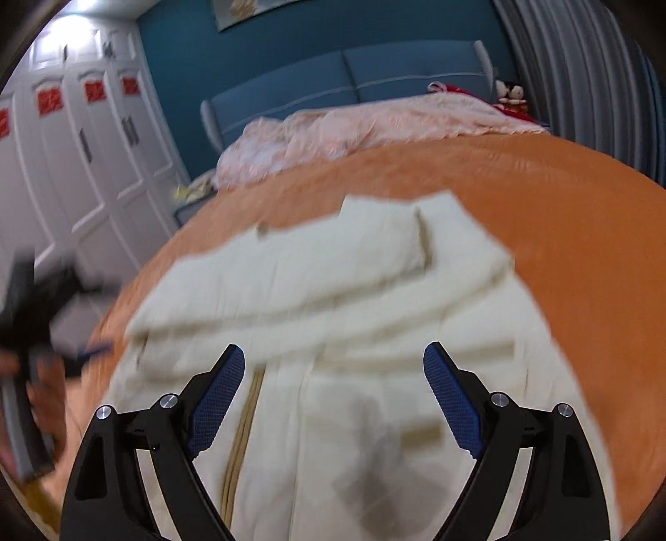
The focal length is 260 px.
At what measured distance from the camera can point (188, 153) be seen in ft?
5.17

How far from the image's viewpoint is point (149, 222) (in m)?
1.30

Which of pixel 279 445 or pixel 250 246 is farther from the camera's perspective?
pixel 250 246

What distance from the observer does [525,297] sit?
180 millimetres

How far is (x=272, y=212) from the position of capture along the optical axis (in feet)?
2.08

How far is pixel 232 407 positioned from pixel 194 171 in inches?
79.01

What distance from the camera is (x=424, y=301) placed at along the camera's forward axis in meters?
0.22

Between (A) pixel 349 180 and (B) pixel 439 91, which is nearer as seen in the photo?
(A) pixel 349 180

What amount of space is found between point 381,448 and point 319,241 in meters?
0.30

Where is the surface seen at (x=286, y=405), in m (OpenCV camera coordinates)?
(-0.036, 0.097, 0.182)

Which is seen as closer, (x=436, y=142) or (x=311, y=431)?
(x=311, y=431)

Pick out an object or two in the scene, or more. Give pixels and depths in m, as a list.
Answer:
- cream garment (325,316): 0.249 m

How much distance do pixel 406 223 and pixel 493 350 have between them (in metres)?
0.22

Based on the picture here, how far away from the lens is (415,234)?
0.30 metres

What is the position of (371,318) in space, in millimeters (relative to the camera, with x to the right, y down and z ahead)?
(34, 33, 227)

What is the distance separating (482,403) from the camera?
6.6 cm

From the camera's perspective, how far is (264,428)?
0.554 feet

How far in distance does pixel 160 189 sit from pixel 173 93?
79.3cm
